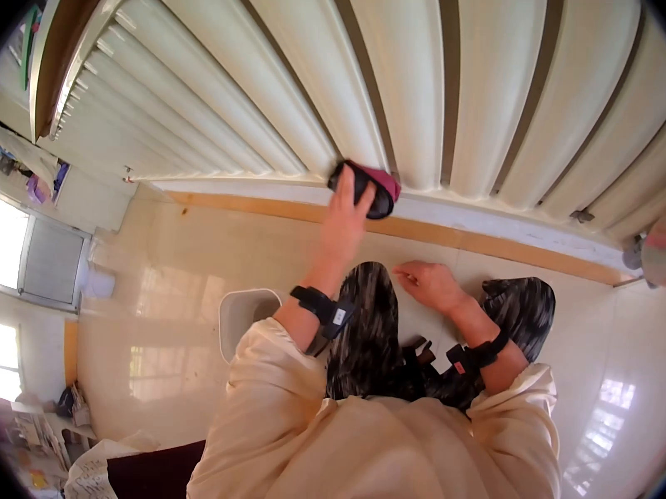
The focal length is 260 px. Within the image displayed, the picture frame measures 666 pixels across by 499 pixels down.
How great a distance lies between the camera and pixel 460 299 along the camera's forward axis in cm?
35.5

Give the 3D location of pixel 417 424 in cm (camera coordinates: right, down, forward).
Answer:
(11.6, 24.4, 28.2)

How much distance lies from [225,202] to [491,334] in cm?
107.6

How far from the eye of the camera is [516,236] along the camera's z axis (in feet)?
1.85

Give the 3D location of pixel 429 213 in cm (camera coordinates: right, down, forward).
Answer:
(26.2, -9.9, 66.4)

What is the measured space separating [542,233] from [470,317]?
41.1 centimetres

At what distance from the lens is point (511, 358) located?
0.940ft

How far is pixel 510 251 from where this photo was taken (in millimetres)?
692

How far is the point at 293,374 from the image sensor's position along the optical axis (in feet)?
1.08

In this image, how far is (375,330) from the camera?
53.2cm

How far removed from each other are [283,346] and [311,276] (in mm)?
127

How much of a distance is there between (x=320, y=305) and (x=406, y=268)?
0.532ft

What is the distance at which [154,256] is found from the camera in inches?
64.73

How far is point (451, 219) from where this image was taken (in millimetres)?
649

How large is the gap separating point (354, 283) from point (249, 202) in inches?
23.00

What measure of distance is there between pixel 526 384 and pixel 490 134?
0.34m

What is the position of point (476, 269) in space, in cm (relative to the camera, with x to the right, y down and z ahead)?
(50.9, 7.1, 81.2)

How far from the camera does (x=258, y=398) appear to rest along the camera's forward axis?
0.27m

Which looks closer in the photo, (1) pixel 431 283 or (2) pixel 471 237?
(1) pixel 431 283
